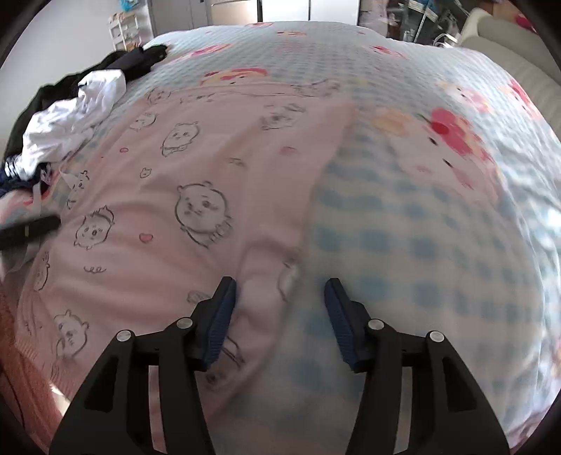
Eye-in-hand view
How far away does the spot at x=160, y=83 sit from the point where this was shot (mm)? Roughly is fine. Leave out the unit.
305
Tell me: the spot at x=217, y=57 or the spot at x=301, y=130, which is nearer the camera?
spot at x=301, y=130
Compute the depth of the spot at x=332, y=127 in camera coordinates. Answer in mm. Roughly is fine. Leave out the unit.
173
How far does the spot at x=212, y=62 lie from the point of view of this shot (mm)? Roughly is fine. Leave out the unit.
350
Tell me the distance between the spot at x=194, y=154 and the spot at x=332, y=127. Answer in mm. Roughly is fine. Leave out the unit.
118
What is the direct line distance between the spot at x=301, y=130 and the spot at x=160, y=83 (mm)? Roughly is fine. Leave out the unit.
352
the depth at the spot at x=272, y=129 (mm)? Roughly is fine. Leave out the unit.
165
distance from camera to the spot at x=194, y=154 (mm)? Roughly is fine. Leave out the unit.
146
